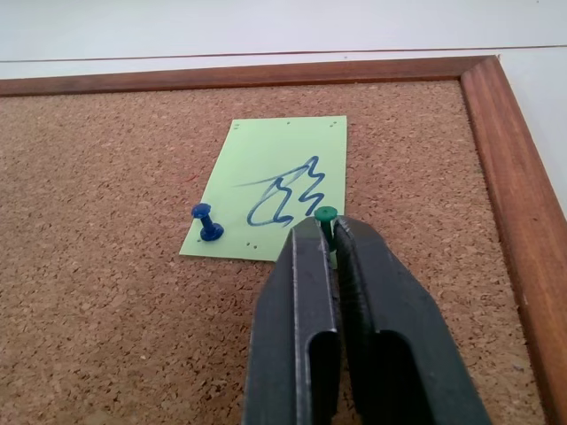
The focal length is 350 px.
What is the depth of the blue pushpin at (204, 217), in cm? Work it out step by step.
Actual span ~ 1.4 cm
Edges: (197, 204), (216, 240)
Span in the image = sqrt((216 - 197)**2 + (240 - 204)**2) = 41 px
Depth = focal length * actual span / span in the image = 350 * 1.4 / 41 = 12.0 cm
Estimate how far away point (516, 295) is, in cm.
9.3
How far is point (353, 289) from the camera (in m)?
0.069
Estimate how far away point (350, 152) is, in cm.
13.8
